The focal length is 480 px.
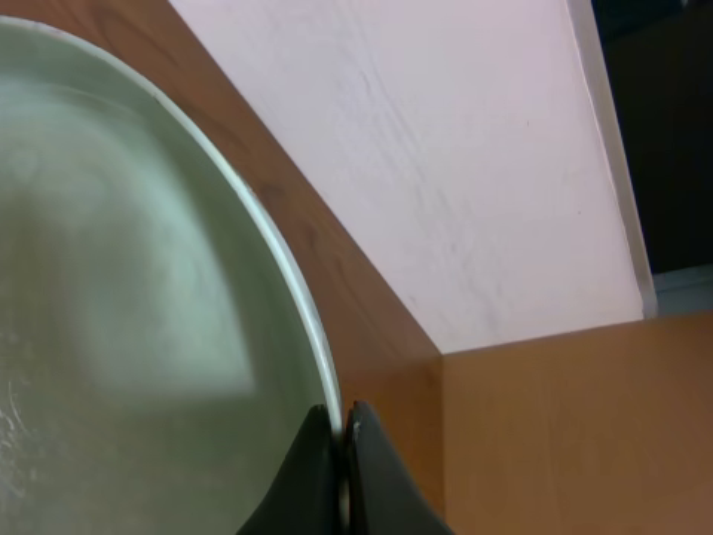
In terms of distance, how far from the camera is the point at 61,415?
125 mm

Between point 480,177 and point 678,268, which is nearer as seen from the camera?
point 480,177

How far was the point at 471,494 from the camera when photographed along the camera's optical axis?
2.603 feet

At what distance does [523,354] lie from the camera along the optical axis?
92.3cm

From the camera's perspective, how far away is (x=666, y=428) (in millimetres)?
741

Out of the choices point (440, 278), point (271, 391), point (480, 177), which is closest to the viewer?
point (271, 391)

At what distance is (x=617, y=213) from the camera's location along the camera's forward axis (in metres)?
0.693

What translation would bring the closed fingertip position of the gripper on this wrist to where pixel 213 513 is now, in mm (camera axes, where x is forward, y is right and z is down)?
(25, -31, 28)

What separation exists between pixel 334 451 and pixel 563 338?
0.920 metres

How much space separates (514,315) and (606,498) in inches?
12.18

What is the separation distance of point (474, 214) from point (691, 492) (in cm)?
47.7

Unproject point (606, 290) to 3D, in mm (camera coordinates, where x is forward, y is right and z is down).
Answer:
(817, 412, 38)

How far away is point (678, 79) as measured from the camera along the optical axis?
0.658m

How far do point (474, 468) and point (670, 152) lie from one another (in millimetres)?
580

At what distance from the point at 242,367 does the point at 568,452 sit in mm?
800

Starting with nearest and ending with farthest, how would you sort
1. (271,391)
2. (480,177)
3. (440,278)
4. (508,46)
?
1. (271,391)
2. (508,46)
3. (480,177)
4. (440,278)

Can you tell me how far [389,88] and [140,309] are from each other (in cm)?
50.9

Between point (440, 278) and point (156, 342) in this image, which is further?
point (440, 278)

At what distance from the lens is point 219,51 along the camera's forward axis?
54.3cm

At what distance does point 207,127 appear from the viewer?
508 mm

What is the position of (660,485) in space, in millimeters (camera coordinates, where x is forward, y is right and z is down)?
(698, 425, 306)

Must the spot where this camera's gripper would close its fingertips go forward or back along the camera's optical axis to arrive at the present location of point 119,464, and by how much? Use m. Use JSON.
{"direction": "forward", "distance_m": 0.030}

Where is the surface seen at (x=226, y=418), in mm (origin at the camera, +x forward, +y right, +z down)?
(116, -32, 37)

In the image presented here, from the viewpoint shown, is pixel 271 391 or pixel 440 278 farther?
pixel 440 278

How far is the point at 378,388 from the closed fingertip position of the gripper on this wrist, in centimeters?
62.3

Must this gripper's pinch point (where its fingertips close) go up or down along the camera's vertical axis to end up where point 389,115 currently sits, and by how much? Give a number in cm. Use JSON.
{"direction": "up", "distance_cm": 22.1}

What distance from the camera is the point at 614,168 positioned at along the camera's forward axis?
0.635 metres
